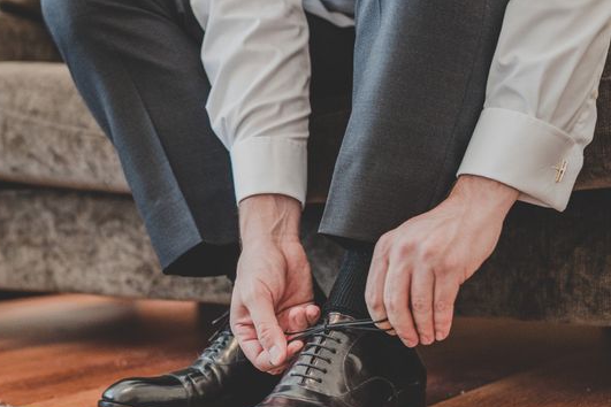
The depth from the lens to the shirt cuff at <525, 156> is 5 feet.
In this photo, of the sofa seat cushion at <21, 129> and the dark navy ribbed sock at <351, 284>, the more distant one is the sofa seat cushion.
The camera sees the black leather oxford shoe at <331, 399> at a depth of 5 feet.
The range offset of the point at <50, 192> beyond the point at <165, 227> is 2 feet.
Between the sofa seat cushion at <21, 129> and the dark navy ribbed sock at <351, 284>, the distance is 3 feet.
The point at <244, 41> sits 5 feet from the camera.
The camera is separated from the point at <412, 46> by 5 feet.
